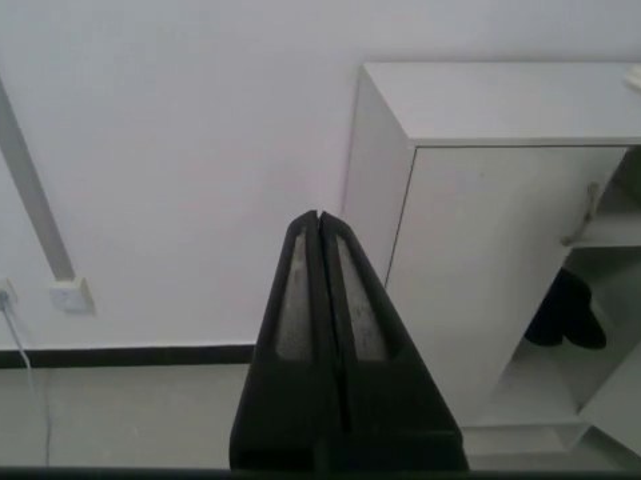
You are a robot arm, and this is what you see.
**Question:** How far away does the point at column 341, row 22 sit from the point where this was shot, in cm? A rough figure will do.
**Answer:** ~64 centimetres

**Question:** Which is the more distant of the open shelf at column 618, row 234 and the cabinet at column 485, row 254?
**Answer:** the open shelf

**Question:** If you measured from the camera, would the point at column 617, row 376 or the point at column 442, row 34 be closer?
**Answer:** the point at column 442, row 34

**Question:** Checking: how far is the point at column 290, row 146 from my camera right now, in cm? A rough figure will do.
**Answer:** ~75 centimetres

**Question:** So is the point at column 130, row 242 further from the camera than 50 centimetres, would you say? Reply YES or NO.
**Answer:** YES

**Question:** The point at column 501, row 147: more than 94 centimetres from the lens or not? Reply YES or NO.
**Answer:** NO

